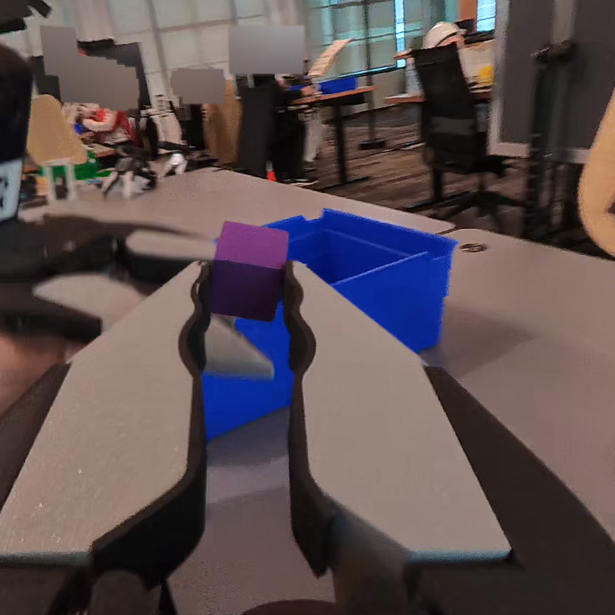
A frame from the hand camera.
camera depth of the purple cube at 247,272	13.7cm
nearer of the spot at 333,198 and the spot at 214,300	The spot at 214,300
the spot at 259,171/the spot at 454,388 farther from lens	The spot at 259,171
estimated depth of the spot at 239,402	39.4cm
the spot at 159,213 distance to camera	119.9cm
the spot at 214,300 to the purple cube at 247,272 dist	1.3cm
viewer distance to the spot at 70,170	166.4cm
